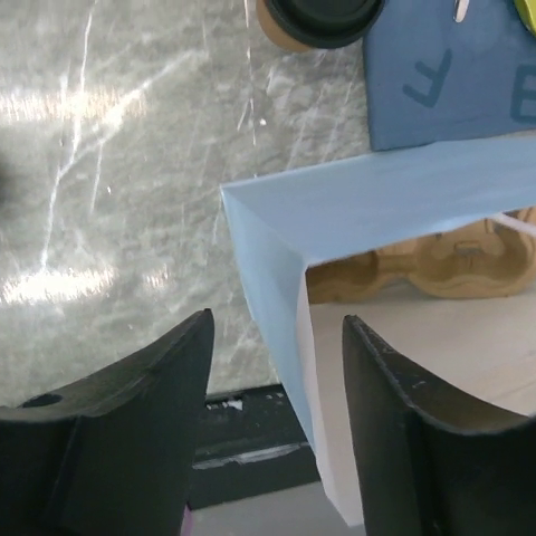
sideways move to the lid @ (319, 22) - right by 19 mm
the lid @ (319, 22) observed depth - 278 mm
